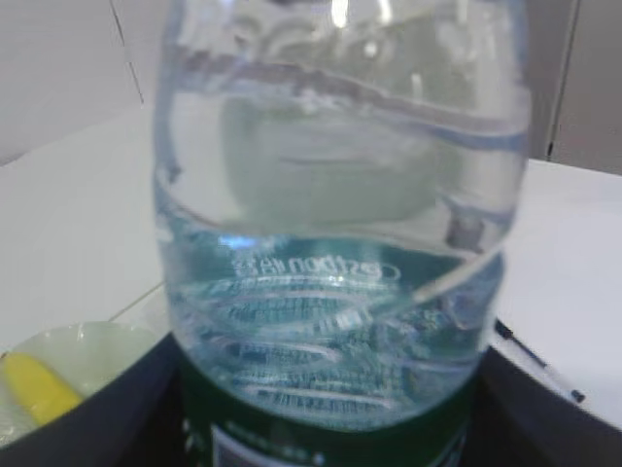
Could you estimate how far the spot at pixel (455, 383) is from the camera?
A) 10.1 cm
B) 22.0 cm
A) 10.1 cm
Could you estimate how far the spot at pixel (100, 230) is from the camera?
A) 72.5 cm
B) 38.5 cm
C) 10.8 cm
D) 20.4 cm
A) 72.5 cm
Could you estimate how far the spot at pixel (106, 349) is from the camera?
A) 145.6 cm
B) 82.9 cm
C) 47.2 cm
C) 47.2 cm
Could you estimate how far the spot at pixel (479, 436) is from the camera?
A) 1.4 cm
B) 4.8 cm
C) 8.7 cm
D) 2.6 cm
C) 8.7 cm
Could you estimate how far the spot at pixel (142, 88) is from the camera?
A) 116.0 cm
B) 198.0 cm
A) 116.0 cm
